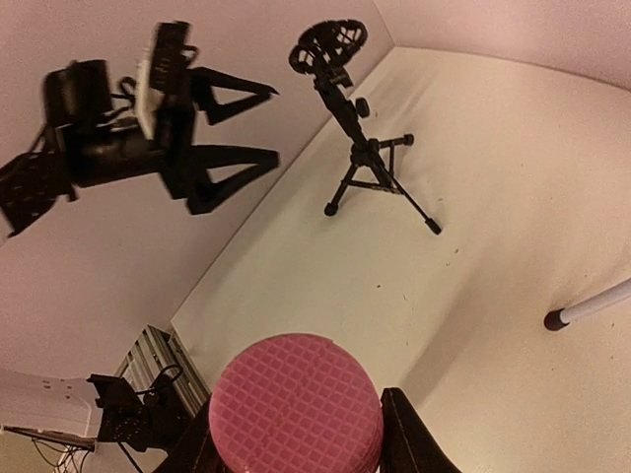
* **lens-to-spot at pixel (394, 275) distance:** 0.391 metres
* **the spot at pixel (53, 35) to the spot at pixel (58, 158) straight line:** 0.213 metres
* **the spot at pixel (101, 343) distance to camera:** 0.495 metres
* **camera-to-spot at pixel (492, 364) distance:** 0.285 metres
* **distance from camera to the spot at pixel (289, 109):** 0.552 metres
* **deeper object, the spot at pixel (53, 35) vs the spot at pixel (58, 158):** The spot at pixel (53, 35)
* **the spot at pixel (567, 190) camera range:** 0.316 metres
